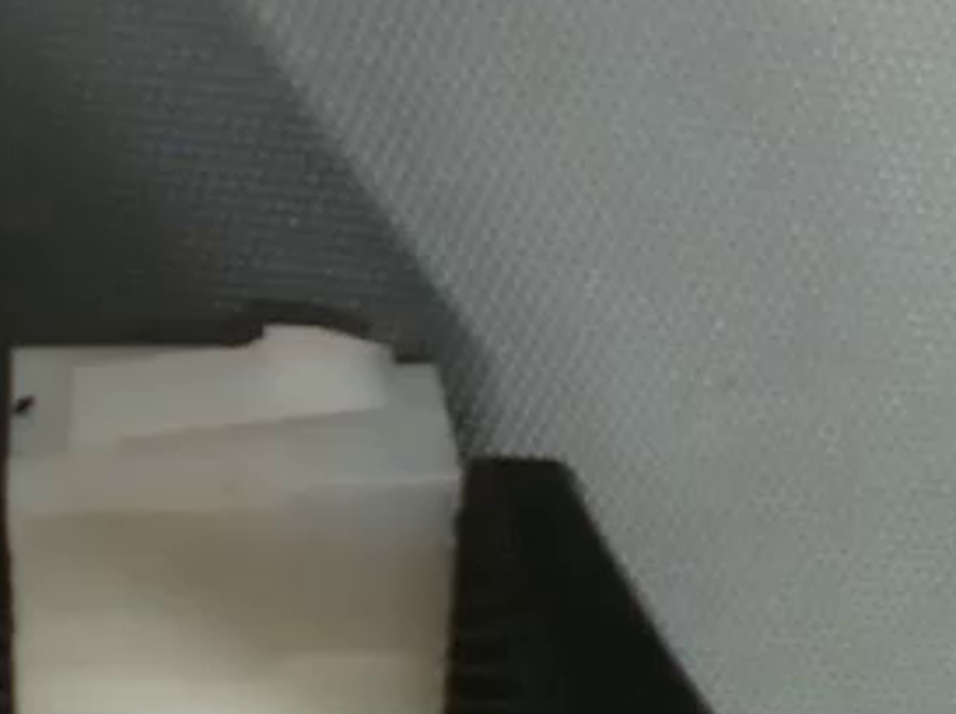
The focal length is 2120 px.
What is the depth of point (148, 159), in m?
0.11
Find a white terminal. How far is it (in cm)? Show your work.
Position in the image: (229, 516)
Endpoints: (13, 577), (451, 558)
Span in the image = √((451 - 13)² + (577 - 558)²) = 438 px
Real span ≈ 2.2 cm
Depth = focal length × real span / span in the image = 2120 × 2.2 / 438 = 10.6 cm
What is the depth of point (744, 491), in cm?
11.6
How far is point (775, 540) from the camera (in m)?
0.12
